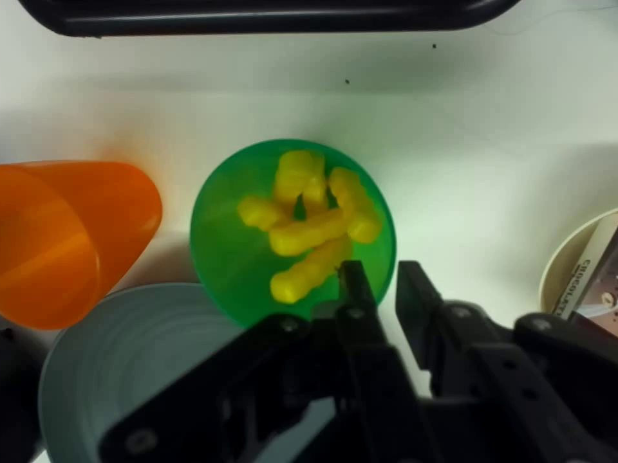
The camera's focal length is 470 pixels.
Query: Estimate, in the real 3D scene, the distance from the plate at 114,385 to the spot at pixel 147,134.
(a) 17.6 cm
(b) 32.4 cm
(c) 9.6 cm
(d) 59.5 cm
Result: (a)
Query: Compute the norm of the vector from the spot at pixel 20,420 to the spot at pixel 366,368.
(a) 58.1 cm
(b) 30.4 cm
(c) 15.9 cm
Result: (b)
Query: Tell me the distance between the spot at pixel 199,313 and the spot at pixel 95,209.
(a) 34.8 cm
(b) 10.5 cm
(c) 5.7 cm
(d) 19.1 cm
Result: (b)
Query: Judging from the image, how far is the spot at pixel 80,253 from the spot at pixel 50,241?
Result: 1.7 cm.
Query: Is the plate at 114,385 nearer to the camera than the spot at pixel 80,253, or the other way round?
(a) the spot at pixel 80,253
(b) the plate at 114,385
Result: (a)
